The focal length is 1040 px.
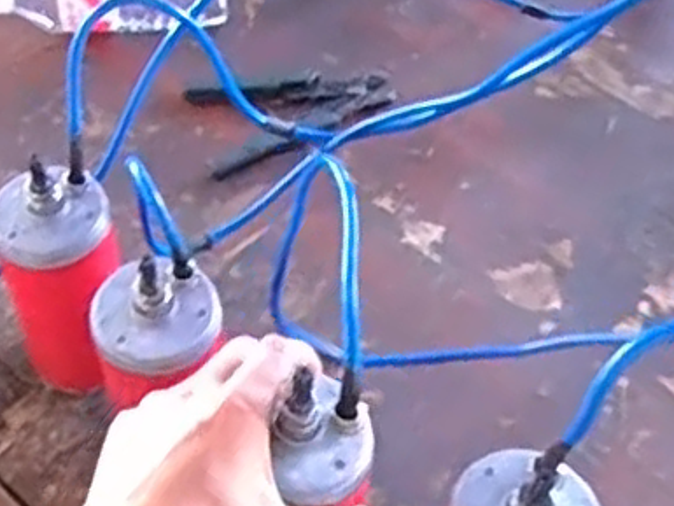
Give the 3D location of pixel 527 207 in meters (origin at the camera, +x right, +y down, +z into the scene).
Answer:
(0.152, -0.038, 0.862)

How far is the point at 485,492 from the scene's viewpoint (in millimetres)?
539

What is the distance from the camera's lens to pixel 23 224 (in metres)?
0.62

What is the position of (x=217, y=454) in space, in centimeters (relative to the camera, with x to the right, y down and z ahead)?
(-5.5, 9.1, 47.2)

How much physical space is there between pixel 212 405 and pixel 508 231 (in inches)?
16.31

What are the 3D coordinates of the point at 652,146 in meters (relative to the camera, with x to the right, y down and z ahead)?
(0.257, -0.089, 0.891)

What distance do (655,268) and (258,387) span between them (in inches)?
16.94

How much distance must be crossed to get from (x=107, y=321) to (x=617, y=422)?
0.37 meters

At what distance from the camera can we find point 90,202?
0.63 metres

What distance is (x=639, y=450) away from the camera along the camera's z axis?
0.74 m

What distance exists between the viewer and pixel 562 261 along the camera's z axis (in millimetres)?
833

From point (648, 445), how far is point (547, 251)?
17.0cm

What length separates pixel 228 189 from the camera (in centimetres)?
85.9

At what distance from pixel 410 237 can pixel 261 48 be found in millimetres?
231

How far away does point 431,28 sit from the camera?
96.5 centimetres

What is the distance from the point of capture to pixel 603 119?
904mm

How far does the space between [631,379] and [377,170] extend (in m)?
0.25

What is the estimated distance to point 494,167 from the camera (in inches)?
34.71
